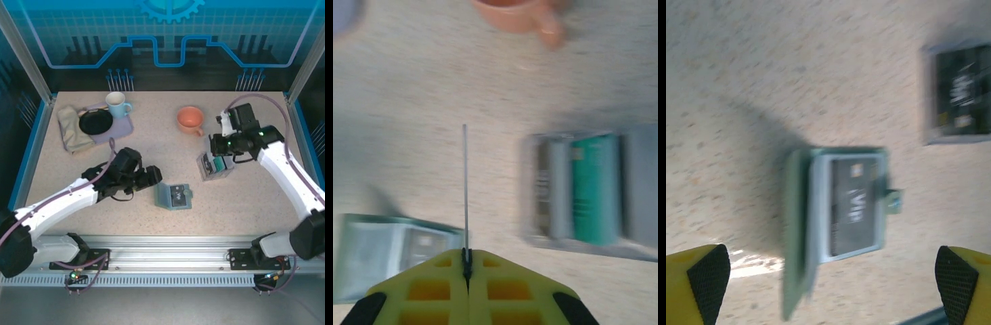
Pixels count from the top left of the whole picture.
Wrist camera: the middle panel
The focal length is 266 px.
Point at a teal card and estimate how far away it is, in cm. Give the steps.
Position in the image: (593, 189)
Edge pixels: (594, 137), (596, 244)
Size in pixels = sqrt((596 - 594)**2 + (244 - 137)**2) = 107 px
Real size ~ 8.4 cm
Depth = focal length * real size / size in pixels = 266 * 8.4 / 107 = 20.9 cm
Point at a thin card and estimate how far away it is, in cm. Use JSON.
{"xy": [464, 176], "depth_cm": 31.1}
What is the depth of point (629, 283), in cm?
24.7
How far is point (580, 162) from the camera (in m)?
0.218
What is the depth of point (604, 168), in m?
0.203
